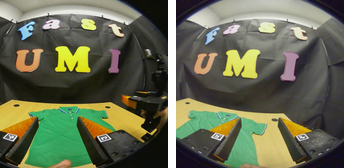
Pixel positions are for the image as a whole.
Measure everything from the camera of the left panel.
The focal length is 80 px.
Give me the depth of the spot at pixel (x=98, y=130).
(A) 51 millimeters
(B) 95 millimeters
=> B
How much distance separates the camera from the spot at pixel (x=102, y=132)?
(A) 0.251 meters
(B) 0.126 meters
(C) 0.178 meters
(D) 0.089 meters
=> D
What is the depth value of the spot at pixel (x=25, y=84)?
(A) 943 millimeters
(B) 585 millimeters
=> B
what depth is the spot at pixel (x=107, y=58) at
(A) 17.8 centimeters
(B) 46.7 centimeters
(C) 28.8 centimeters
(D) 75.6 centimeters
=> D
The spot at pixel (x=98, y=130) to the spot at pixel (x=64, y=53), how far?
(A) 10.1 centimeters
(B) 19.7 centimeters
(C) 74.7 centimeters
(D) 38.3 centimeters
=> C
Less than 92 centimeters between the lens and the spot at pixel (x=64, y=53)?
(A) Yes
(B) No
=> A
